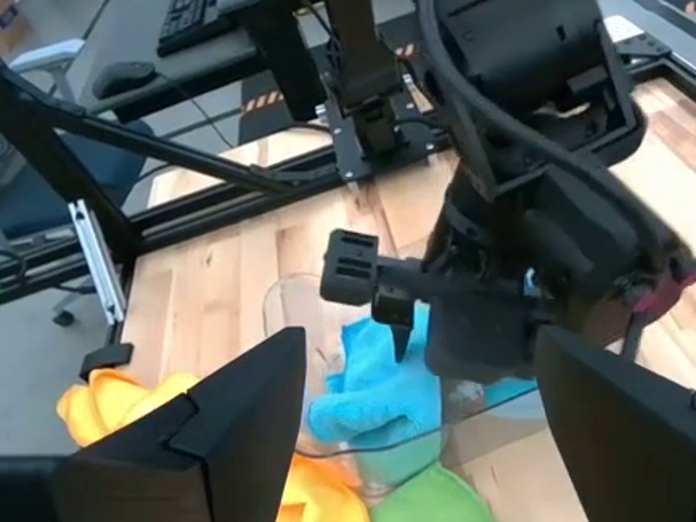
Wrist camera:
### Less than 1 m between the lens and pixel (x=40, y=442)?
no

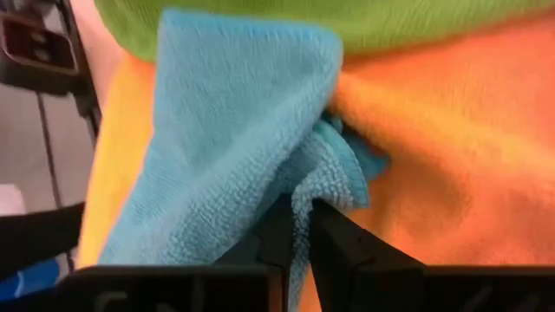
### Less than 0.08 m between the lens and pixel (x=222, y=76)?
no

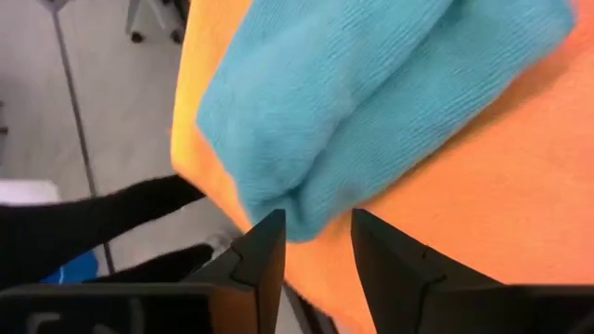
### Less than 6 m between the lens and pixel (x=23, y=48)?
yes

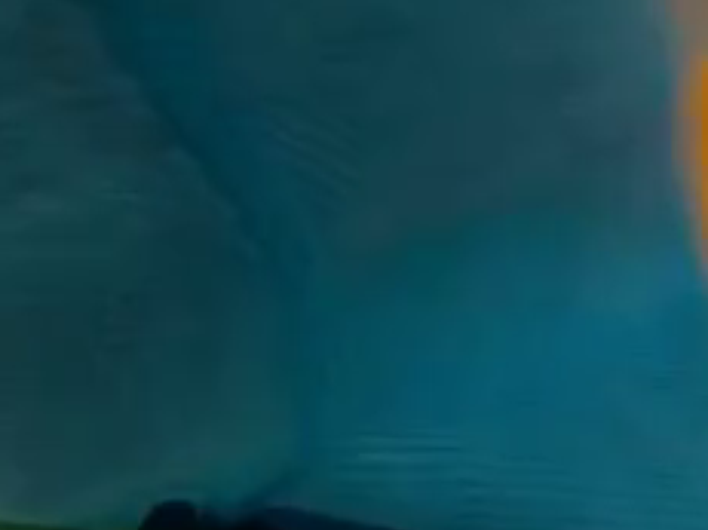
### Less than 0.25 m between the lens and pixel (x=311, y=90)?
yes

